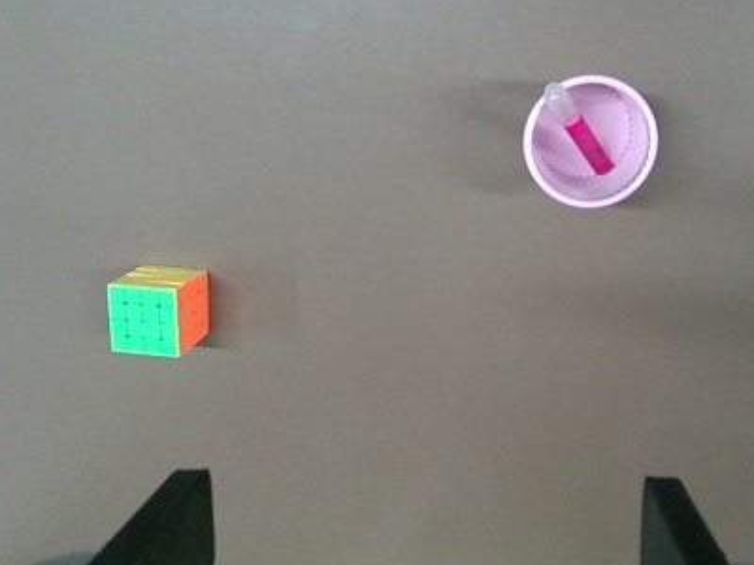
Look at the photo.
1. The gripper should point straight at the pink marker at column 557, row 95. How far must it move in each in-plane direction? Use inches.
Shift 2.5 inches right and 5.1 inches up.
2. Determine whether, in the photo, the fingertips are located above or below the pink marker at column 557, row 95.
In the photo, the fingertips are below the pink marker at column 557, row 95.
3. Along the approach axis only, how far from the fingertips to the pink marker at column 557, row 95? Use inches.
12.7 inches forward.
